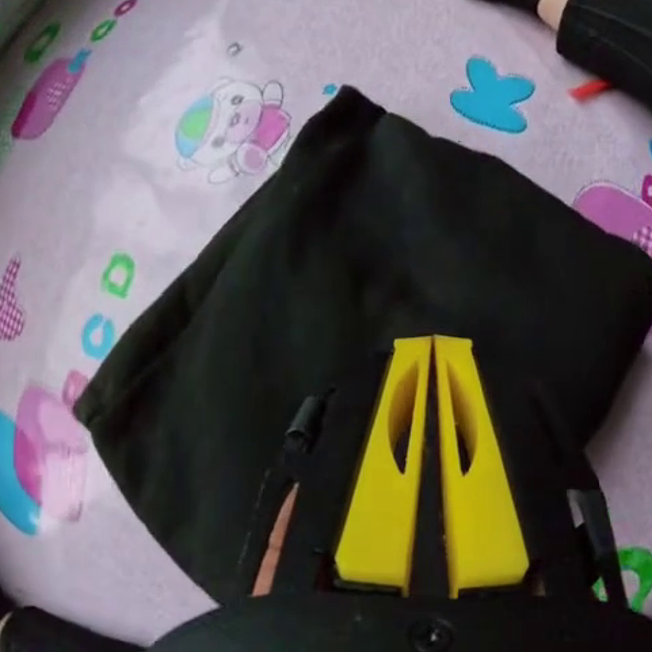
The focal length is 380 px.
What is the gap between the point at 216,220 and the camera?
342 mm

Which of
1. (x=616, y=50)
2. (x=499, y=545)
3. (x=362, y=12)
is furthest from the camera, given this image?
(x=362, y=12)

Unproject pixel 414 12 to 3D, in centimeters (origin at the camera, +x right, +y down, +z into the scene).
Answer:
(7.5, -35.2, 33.8)

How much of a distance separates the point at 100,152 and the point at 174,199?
141 millimetres

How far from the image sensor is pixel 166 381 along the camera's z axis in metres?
0.256

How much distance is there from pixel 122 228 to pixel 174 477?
0.255 meters

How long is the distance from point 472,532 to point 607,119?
42.8 cm

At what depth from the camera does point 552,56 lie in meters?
0.305

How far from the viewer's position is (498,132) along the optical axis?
0.305 m

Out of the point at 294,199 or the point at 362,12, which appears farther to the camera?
the point at 362,12

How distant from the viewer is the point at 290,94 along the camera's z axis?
34.6cm

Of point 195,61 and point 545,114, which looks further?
point 195,61

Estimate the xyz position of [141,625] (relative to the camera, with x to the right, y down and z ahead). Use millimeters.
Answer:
(-226, 316, 323)

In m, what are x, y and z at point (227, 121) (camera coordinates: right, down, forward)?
(-0.107, -0.202, 0.354)

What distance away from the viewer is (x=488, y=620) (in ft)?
0.139

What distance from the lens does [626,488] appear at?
0.814 ft

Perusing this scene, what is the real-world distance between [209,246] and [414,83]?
0.247 m

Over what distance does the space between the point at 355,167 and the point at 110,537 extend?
1.369 feet

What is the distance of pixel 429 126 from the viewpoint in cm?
31.7

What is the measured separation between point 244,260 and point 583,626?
0.813ft

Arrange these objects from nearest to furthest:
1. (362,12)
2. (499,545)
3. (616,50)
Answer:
(499,545), (616,50), (362,12)

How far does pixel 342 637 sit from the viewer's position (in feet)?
0.148
